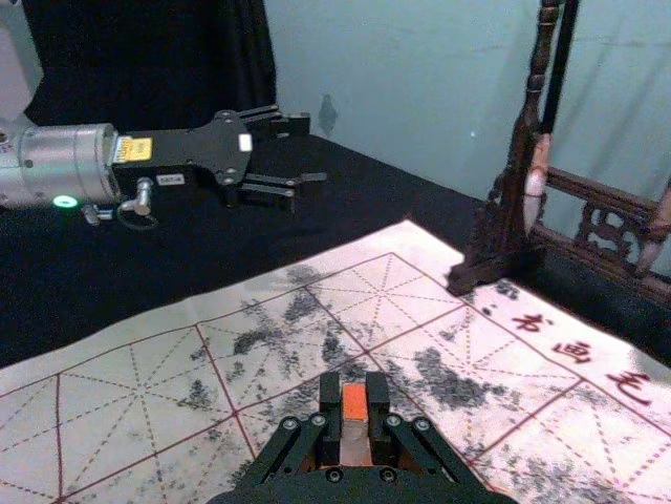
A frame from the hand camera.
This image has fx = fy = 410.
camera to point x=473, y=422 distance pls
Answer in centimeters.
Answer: Its depth is about 24.2cm.
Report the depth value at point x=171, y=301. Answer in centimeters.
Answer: 36.5cm.
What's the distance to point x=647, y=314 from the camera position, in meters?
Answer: Looks like 0.306m.
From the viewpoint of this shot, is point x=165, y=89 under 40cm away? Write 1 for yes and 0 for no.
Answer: 0
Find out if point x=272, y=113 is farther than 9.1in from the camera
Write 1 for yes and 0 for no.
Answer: 1
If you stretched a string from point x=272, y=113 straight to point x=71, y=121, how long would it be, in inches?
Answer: Just about 22.7in.
